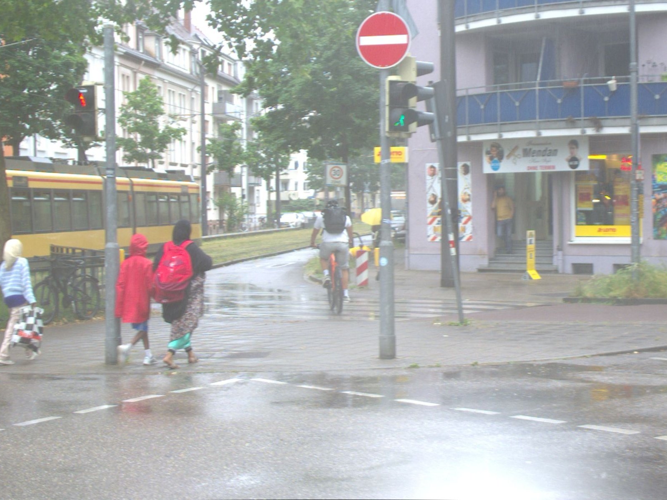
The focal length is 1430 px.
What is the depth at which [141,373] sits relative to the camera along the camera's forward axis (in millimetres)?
14500

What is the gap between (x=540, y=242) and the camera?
32.3 metres

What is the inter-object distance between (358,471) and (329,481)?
12.2 inches

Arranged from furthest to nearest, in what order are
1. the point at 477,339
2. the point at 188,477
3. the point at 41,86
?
the point at 41,86 → the point at 477,339 → the point at 188,477

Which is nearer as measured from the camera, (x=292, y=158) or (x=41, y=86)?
(x=292, y=158)

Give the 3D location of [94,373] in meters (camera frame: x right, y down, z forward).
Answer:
(-2.43, 1.25, 14.48)

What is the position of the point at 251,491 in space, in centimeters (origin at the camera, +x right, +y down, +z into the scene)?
(-46, 135, 801)

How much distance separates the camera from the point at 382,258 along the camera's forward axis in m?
30.1

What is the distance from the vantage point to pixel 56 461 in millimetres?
9044

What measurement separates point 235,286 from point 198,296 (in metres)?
0.47

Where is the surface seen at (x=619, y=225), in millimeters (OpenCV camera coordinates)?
(6812, -588, 34062)

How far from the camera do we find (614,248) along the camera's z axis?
111 feet

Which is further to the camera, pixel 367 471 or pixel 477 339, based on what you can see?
pixel 477 339

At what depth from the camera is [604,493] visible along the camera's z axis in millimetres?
7769

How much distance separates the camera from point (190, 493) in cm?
801

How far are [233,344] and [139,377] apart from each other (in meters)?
3.05

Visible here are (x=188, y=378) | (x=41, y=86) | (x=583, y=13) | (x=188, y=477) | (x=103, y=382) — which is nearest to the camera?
(x=188, y=477)

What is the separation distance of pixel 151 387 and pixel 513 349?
4.10 m

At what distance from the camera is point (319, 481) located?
27.1 ft

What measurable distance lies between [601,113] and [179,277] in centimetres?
2033

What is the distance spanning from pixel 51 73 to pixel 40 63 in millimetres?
4043

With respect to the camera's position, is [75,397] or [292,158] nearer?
[75,397]

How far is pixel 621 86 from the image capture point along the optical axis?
108 ft
